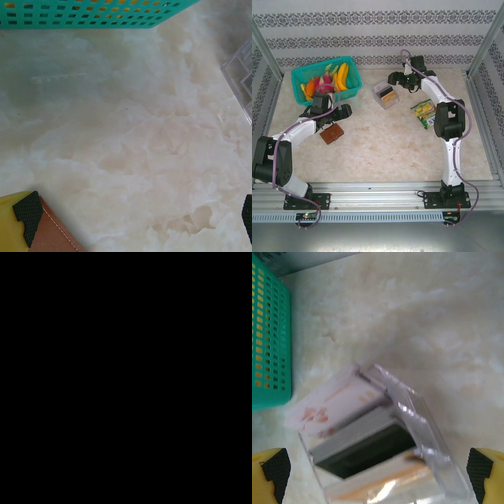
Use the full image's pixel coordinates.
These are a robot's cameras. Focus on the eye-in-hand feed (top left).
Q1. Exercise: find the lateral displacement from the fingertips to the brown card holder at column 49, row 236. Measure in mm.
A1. left: 69 mm

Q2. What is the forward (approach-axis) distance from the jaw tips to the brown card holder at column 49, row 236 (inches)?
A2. about 1.3 in

